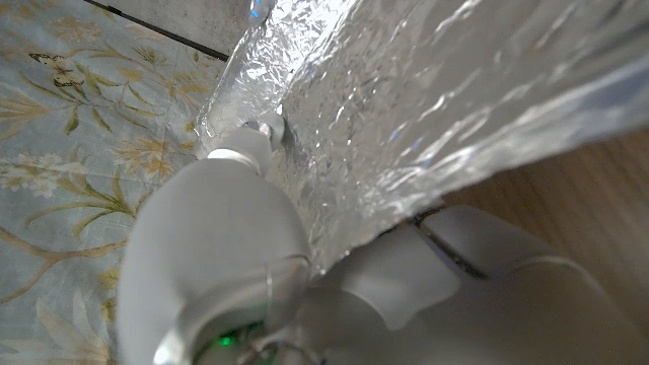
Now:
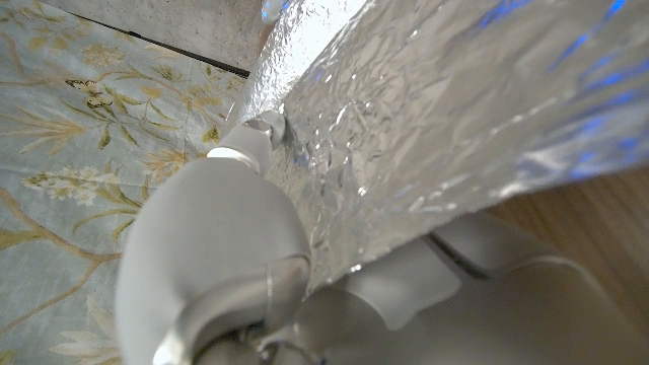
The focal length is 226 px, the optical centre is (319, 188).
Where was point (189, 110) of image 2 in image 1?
[172, 96]
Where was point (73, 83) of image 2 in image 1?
[38, 57]
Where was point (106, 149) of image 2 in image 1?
[73, 134]
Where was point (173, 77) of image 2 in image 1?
[156, 60]
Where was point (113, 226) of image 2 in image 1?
[75, 221]
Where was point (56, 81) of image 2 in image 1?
[17, 53]
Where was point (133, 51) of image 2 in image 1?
[111, 28]
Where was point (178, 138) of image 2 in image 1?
[159, 126]
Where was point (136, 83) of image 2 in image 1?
[113, 64]
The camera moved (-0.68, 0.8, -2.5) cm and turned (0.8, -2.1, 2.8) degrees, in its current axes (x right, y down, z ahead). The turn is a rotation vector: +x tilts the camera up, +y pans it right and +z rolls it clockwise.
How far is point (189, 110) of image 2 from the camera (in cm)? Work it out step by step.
In image 1: (172, 96)
Lens distortion: small, but non-square pixels can throw off triangulation
Estimated depth ≈ 58.1 cm
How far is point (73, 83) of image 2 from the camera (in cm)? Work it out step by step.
In image 1: (38, 57)
Lens distortion: small, but non-square pixels can throw off triangulation
Estimated depth ≈ 46.7 cm
